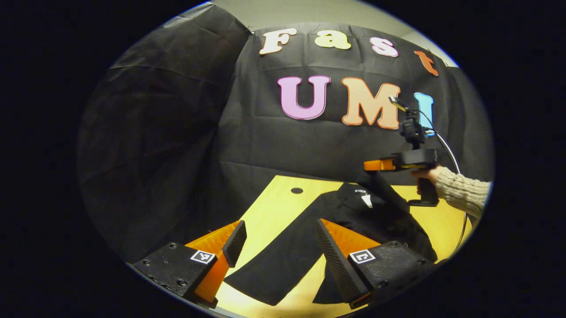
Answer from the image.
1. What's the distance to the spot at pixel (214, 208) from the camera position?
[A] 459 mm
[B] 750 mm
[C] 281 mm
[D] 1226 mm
B
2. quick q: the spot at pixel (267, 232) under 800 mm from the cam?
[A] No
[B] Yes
B
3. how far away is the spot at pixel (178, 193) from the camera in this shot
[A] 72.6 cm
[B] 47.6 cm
B
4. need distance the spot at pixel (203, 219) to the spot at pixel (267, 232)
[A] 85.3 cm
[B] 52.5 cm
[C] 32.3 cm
B
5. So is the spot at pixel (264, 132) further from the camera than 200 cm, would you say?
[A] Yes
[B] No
B
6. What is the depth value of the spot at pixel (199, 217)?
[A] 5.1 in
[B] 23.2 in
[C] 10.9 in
B
